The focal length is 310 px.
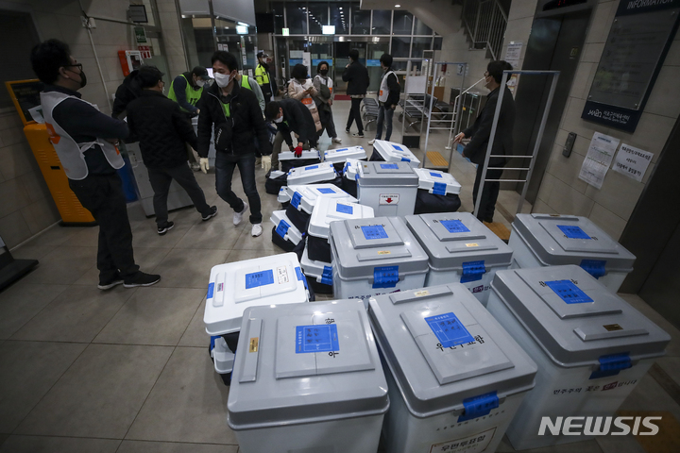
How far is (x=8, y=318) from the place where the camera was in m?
2.31

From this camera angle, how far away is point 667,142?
212 cm

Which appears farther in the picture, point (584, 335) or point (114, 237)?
point (114, 237)

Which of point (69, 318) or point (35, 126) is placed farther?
point (35, 126)

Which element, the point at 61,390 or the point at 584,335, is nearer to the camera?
the point at 584,335

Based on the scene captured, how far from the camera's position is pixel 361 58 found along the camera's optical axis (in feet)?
40.6

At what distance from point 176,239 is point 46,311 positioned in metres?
1.17

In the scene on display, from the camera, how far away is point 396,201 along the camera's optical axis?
273 cm

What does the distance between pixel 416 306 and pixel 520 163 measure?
3.78 meters

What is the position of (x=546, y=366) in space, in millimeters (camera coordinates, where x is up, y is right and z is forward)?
(-568, 835, 1268)

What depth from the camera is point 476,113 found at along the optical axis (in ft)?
20.0

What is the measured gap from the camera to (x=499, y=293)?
1.49 m

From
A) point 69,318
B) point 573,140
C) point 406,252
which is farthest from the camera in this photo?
point 573,140

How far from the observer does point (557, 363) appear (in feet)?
3.95

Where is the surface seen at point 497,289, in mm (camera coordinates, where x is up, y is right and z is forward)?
(-302, 756, 1506)

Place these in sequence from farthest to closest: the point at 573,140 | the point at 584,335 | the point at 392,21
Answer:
1. the point at 392,21
2. the point at 573,140
3. the point at 584,335

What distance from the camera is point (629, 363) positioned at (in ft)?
4.06

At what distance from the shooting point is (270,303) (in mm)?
1601

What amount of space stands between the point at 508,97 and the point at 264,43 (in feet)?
36.9

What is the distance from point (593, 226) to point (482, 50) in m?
6.30

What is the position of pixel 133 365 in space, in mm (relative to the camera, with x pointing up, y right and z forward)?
(-876, -1298, 1970)

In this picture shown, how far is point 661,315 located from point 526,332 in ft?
6.54

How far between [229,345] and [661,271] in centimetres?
313
